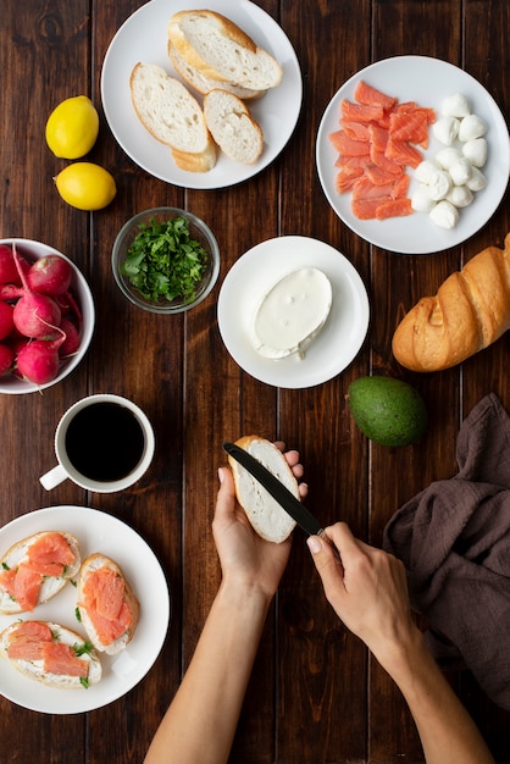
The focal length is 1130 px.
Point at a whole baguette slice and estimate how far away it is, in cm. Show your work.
Location: (222, 50)
Opposite edges: (170, 20), (280, 82)
Size in pixels = sqrt((280 - 170)^2 + (82 - 20)^2) = 126 px
True size: about 12.4 cm
Depth = focal length * true size / size in pixels = 1130 * 12.4 / 126 = 111.2 cm
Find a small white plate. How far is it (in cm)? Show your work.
Location: (261, 282)
Opposite edges: (236, 264), (353, 358)
Size in pixels = sqrt((353 - 236)^2 + (358 - 264)^2) = 150 px
True size: about 15.1 cm
Depth = focal length * true size / size in pixels = 1130 * 15.1 / 150 = 113.8 cm
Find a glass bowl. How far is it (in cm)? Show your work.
Location: (194, 234)
Opposite edges: (115, 242), (217, 276)
Size in pixels = sqrt((217 - 115)^2 + (276 - 242)^2) = 108 px
True size: about 10.8 cm
Depth = focal length * true size / size in pixels = 1130 * 10.8 / 108 = 113.0 cm
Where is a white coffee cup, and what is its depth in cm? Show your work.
Location: (101, 444)
Opposite edges: (42, 483), (145, 416)
Size in pixels = sqrt((145 - 42)^2 + (483 - 416)^2) = 123 px
True size: about 11.9 cm
Depth = focal length * true size / size in pixels = 1130 * 11.9 / 123 = 109.3 cm
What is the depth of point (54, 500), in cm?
114.7
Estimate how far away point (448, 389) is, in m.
1.172
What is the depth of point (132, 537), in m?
1.126
